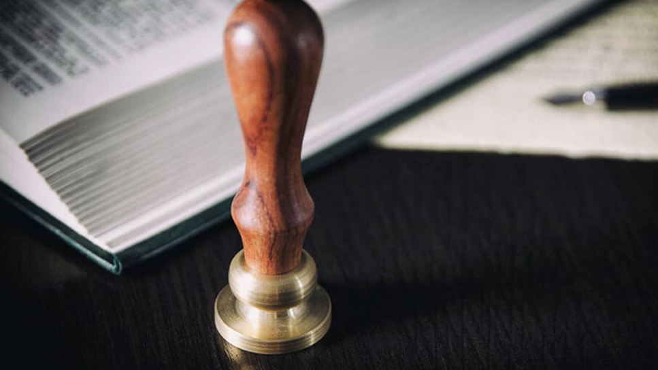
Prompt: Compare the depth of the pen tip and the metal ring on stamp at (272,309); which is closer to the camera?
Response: metal ring on stamp

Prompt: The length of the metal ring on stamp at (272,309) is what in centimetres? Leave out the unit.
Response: 3

